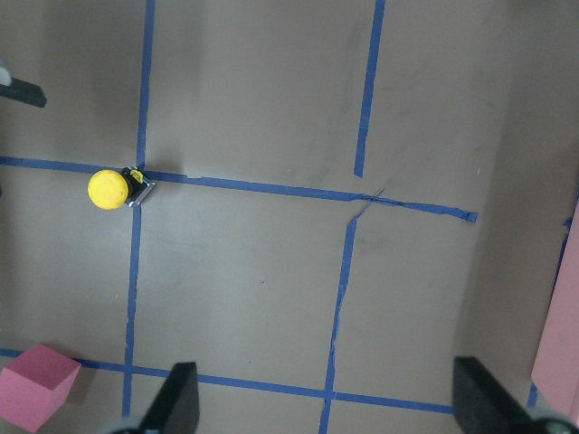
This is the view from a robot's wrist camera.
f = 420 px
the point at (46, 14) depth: 18 inches
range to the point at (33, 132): 19 inches
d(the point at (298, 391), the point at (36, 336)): 13 inches
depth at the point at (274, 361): 19 inches
